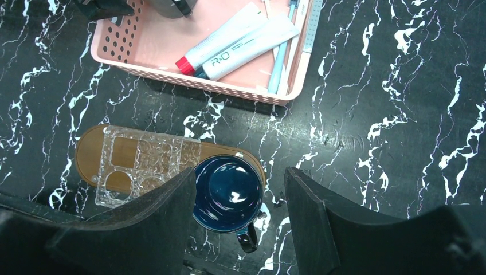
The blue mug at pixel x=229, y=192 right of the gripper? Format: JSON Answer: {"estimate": false}
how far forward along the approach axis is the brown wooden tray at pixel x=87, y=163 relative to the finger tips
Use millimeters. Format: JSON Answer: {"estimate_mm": 145}
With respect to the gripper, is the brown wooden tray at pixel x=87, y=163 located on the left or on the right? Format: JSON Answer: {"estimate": "left"}
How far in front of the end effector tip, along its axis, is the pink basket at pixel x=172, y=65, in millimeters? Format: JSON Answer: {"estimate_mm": 280}
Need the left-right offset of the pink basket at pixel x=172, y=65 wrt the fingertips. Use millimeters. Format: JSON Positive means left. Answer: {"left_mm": 107}
